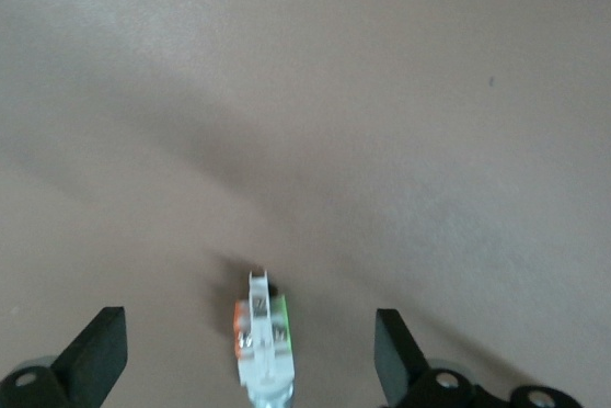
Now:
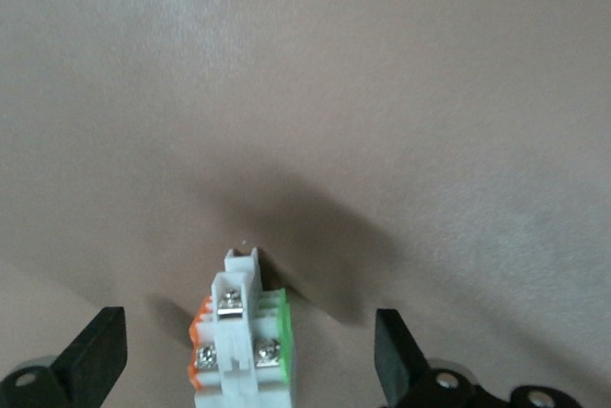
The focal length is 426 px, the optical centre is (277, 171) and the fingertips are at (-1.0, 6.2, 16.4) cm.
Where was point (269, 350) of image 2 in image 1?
[282, 333]
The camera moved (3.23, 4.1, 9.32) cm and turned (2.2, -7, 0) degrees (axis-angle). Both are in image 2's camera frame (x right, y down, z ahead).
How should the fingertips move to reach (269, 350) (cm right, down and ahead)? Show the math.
In image 1: (282, 333)
Lens distortion: small
With the camera's turn undone = (282, 333) rotated by (-2.2, 7, 0) degrees = (335, 354)
Shift in x = 335 − 269 = 66 px
Pixels from centre = 335 − 277 = 58 px
Depth = (focal length × move right − pixels from centre × move ahead) / shift = (426 × 3.23 − 58 × 9.32) / 66 = (1375.98 − 540.56) / 66 = 835.42 / 66 = 12.7 cm
Right of the camera = (x − centre x) × depth / focal length = (269 − 277) × 12.7 / 426 = -0.2 cm
Down from the camera = (y − centre y) × depth / focal length = (350 − 171) × 12.7 / 426 = 5.3 cm
Offset = (right, down, depth) − fingertips = (-0.2, 5.3, 12.7) − (-1.0, 6.2, 16.4) = (0.8, -0.9, -3.7) cm
Would the fingertips close on that exact spot? maybe
